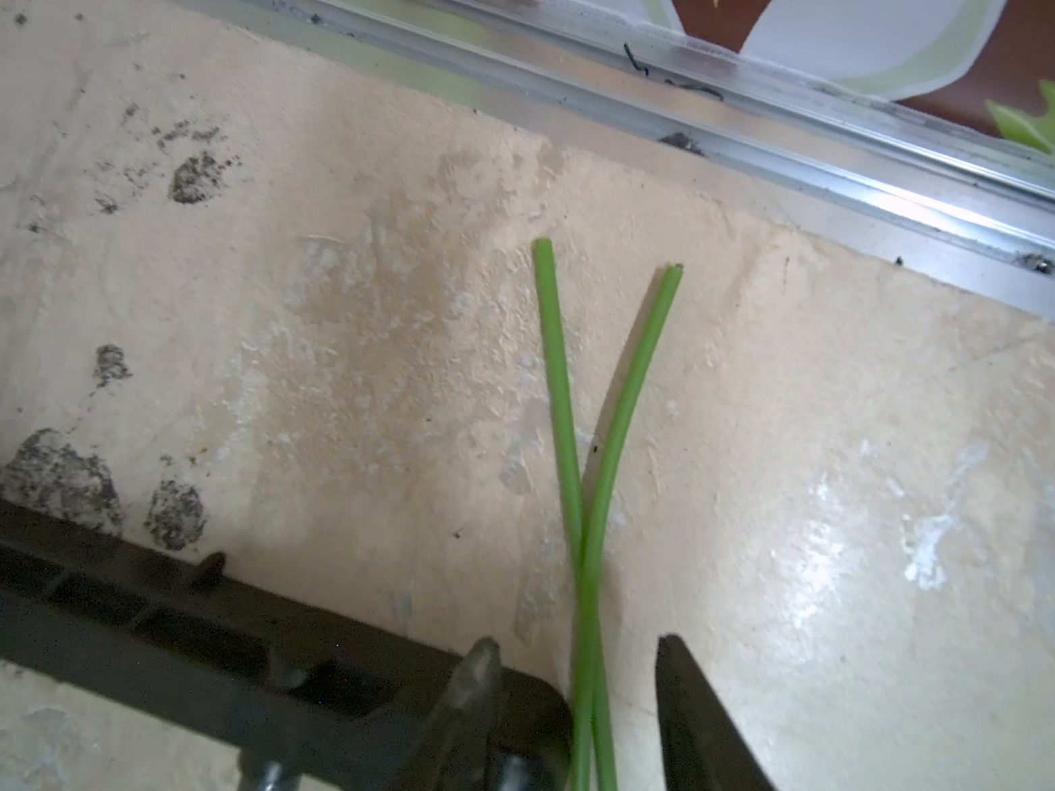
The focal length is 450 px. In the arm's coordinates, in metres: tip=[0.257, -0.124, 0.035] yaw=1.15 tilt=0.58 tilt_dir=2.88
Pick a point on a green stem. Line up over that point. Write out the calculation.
Green stem: pixel (593, 527)
Going straight down, the gripper lands at: (586, 623)
Offset right in the image ~ 0.002 m
Offset up in the image ~ 0.023 m
Image right, in the arm's axes = (cos(yaw), sin(yaw)) = (cos(1.15), sin(1.15)) = (0.408, 0.913)
Image up, in the arm's axes = (-sin(yaw), cos(yaw)) = (-0.913, 0.408)
Move = offset right * image right + offset up * image up = 0.002 * (0.408, 0.913) + 0.023 * (-0.913, 0.408) = (-0.020, 0.011) m
Goal = tip + move = (0.257, -0.124) + (-0.020, 0.011) = (0.237, -0.113) m
Length of the move = sqrt((-0.020)**2 + 0.011**2) = 0.023 m
Lined up already (within 0.02 m)? 0.023 >= 0.02, so no
